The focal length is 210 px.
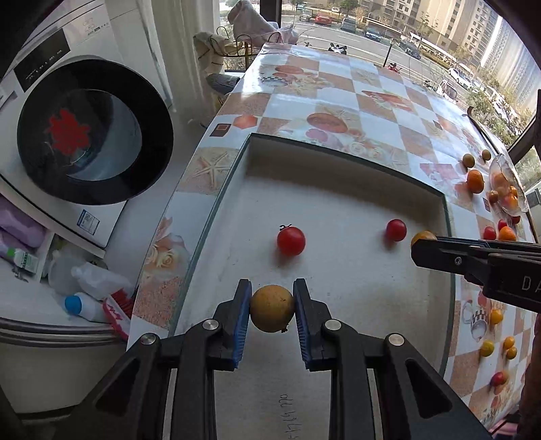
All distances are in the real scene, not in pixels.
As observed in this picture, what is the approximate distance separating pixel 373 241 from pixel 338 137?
13.5cm

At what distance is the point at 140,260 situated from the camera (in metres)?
0.71

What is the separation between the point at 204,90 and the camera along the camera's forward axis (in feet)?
2.68

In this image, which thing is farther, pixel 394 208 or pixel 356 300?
pixel 394 208

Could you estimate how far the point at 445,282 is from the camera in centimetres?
13.3

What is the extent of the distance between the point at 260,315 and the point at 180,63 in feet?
3.46

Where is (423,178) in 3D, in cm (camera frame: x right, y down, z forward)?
(19.4, -6.9, 21.1)

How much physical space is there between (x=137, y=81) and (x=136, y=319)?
40.8 cm

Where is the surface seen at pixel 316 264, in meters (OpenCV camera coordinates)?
(0.035, 0.027, 0.163)

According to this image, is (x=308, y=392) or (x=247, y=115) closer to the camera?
(x=308, y=392)

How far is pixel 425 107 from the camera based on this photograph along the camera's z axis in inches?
11.42

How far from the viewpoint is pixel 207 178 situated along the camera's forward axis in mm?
198

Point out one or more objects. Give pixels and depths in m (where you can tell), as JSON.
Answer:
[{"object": "washing machine", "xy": [91, 132]}, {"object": "dull yellow round fruit", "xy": [271, 308], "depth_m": 0.102}, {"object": "shallow white tray", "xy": [338, 162], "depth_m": 0.180}]

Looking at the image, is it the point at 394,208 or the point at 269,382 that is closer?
the point at 269,382

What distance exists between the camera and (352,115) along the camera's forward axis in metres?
0.25

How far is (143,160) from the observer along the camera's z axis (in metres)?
0.46

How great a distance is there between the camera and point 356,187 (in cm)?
19.4

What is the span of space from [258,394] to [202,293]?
0.298 ft
